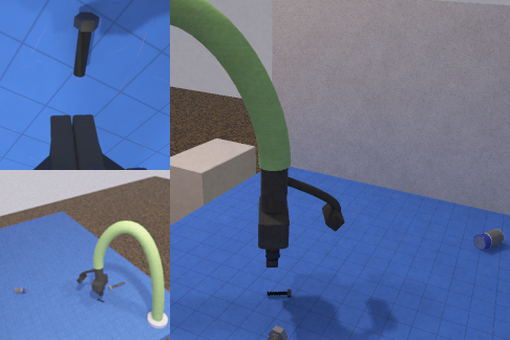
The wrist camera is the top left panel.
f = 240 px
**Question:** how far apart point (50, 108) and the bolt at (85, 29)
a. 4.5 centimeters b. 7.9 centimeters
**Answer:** b

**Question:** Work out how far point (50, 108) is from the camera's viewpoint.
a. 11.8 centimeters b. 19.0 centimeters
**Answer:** b

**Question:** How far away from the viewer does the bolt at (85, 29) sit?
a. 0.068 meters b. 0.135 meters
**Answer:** b

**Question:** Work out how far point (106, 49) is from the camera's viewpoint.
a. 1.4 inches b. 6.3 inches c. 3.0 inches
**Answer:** b

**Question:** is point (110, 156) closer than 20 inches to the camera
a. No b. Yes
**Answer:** b

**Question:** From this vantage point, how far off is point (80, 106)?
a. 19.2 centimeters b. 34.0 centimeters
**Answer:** a

